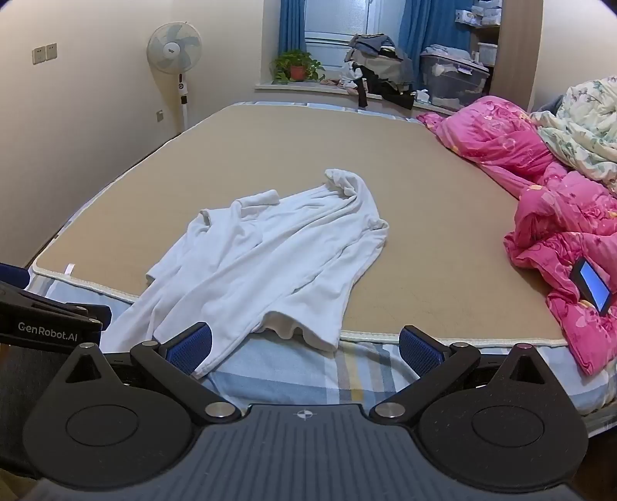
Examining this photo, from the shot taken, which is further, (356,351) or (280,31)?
(280,31)

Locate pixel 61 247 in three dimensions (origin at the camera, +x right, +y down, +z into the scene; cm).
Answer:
(-58.5, -2.7, 50.1)

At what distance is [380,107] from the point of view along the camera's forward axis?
1967mm

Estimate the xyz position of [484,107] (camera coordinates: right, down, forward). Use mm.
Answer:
(901, -770, 1116)

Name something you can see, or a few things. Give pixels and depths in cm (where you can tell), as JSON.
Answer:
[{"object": "pink quilt", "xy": [559, 215]}, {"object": "standing fan", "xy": [175, 50], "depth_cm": 151.1}, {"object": "plant", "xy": [297, 61], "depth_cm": 209.7}, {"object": "floral blanket", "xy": [582, 127]}, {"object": "phone", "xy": [592, 286]}]

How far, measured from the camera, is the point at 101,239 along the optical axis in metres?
0.531

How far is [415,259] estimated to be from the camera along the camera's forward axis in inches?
21.23

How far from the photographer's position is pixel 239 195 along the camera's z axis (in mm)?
686

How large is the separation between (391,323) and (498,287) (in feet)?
0.890

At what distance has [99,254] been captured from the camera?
494 millimetres

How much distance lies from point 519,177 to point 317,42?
2.400 metres

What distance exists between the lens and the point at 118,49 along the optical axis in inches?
47.99

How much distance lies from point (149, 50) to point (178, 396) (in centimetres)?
239.4

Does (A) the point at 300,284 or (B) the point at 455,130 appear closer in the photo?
(A) the point at 300,284

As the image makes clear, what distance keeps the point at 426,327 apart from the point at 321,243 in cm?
23.2

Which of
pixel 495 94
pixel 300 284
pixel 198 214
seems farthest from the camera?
pixel 495 94

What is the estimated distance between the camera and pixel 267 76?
208.6 centimetres

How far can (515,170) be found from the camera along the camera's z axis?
3.011ft
